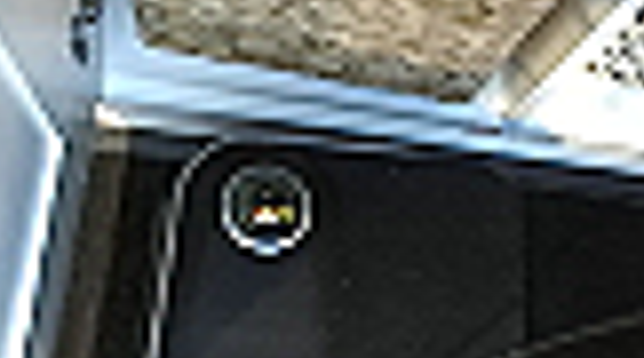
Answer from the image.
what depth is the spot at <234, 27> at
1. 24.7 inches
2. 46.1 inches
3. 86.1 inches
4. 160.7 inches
1.
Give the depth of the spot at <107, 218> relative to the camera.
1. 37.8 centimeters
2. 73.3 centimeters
2.
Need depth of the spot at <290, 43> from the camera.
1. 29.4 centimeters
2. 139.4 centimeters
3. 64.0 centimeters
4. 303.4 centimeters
3.
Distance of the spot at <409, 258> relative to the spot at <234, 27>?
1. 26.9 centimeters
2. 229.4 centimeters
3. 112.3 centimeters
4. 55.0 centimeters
1.
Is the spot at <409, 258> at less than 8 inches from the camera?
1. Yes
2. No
2.
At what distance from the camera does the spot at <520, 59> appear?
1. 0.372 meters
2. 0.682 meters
2.
